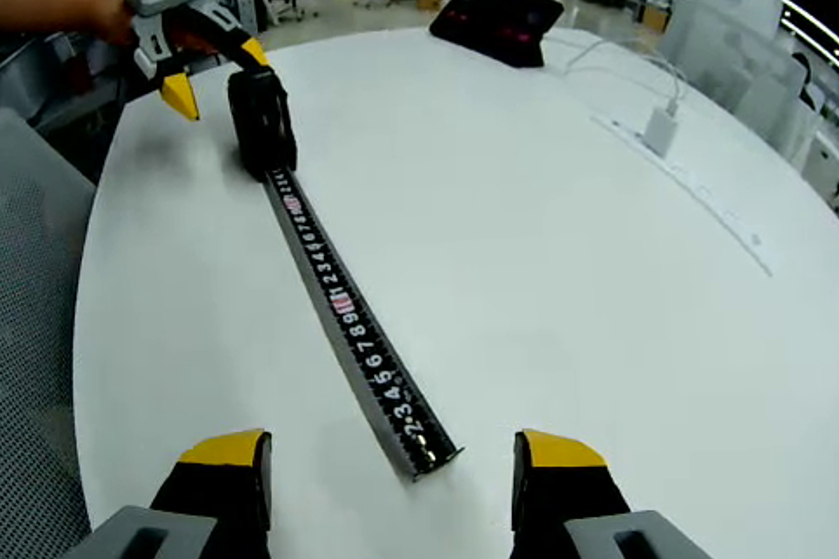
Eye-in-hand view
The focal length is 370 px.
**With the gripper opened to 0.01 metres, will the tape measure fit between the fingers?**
no

